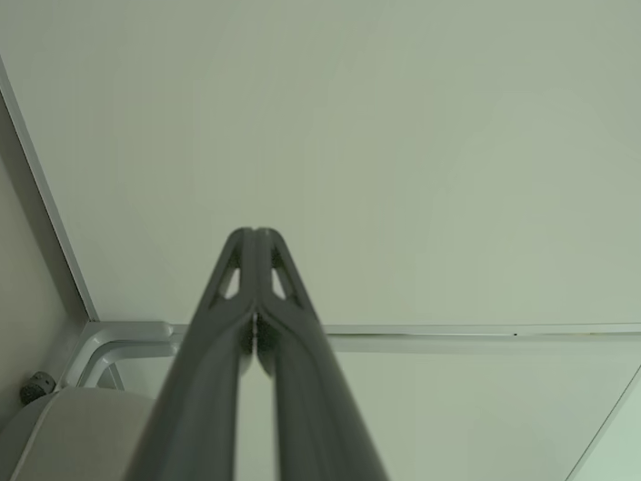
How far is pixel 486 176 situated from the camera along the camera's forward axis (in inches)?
28.54

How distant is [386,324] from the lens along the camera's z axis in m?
0.92

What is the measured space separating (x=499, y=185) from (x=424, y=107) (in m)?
0.18

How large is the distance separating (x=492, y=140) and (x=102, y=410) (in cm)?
74.4

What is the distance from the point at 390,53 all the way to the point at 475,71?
0.12 m

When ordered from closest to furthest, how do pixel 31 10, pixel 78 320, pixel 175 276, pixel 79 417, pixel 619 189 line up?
pixel 31 10 → pixel 79 417 → pixel 619 189 → pixel 175 276 → pixel 78 320

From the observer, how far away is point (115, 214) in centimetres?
73.4

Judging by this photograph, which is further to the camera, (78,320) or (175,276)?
(78,320)

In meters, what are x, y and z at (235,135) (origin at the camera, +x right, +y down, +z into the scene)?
(-0.130, -0.162, 0.667)

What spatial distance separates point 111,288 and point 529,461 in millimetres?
1064

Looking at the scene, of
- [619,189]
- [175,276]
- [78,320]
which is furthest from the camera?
[78,320]

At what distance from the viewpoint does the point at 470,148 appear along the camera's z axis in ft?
2.28

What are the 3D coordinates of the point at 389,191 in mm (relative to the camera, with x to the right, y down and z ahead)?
(110, -80, 739)

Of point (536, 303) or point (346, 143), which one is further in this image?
point (536, 303)

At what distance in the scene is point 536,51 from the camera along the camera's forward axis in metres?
0.61

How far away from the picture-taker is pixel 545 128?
68.0 cm

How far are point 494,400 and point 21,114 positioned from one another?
1.08 metres

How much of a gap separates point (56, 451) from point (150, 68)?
23.21 inches

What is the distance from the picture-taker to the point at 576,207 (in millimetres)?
760

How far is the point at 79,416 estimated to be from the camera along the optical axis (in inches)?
26.44

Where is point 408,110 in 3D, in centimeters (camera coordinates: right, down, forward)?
(12.6, -18.8, 65.9)

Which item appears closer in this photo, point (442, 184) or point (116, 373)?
point (442, 184)

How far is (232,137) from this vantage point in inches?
26.31
